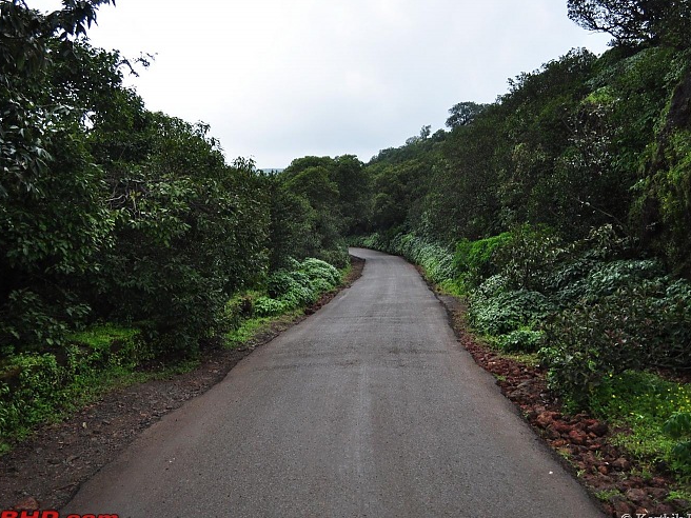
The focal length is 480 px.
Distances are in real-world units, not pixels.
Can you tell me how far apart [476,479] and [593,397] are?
2541 millimetres

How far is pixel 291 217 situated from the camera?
21.5m

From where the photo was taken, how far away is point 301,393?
274 inches

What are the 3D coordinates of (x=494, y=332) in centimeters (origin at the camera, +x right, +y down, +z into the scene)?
(334, 164, 1076)

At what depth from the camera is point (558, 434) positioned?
5235mm

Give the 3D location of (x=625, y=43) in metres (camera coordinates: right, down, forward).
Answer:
(12.62, -9.72, 21.66)

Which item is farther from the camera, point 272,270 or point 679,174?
point 272,270

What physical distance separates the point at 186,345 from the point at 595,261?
352 inches

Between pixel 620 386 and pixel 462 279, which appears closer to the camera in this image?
pixel 620 386

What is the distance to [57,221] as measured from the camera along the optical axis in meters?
5.94

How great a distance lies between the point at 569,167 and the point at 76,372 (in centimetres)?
1248

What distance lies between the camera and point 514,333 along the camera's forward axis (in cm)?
965

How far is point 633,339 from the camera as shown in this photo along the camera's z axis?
6.00 meters

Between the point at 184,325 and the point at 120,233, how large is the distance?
1.95 metres

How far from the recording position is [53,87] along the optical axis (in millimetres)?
7348

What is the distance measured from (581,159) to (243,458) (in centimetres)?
1210

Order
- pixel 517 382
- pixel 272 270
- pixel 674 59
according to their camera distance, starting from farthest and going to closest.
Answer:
pixel 272 270 > pixel 674 59 > pixel 517 382

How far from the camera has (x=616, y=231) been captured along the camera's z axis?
11858mm

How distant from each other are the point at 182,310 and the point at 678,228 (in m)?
8.94

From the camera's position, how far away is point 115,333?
7779 mm

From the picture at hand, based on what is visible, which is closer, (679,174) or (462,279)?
(679,174)

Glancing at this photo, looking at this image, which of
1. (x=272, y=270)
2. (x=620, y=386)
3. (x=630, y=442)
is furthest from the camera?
(x=272, y=270)

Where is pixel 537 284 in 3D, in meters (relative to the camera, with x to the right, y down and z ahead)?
(4.86, 0.65, 12.13)
